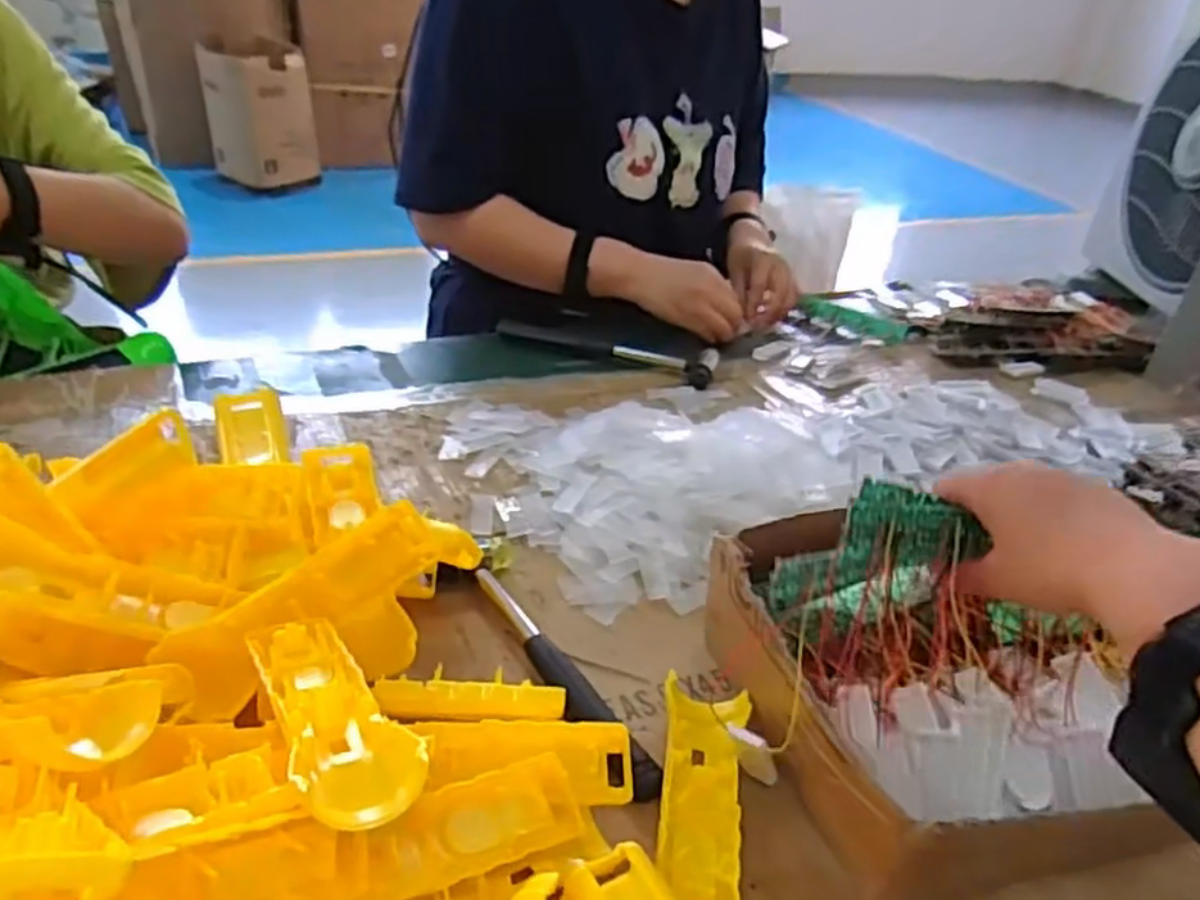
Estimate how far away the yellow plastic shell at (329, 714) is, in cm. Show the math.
Edges: (252, 639), (400, 817)
Real size across the view ≈ 10.7 cm
Size in pixels = √((400 − 252)² + (817 − 639)²) = 231 px
Focal length ≈ 890 px
Depth = focal length × real size ÷ size in pixels = 890 × 10.7 ÷ 231 = 41.2 cm
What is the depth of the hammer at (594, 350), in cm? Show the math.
Edges: (498, 336), (715, 369)
Real size across the view ≈ 23.2 cm
Size in pixels = √((715 − 498)² + (369 − 336)²) = 219 px
Depth = focal length × real size ÷ size in pixels = 890 × 23.2 ÷ 219 = 94.3 cm
